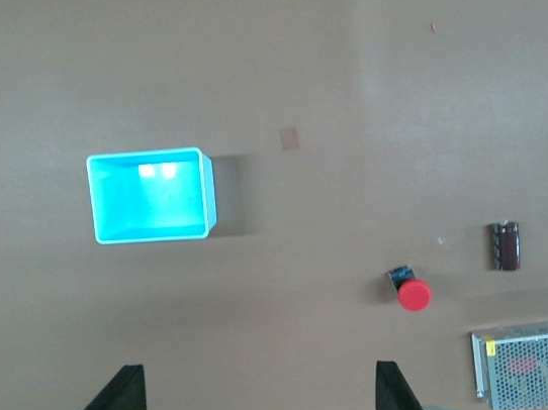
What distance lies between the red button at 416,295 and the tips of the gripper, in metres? 0.340 metres
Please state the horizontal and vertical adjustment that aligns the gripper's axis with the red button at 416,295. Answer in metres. 0.162 metres right, 0.048 metres down
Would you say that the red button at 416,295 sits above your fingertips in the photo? yes
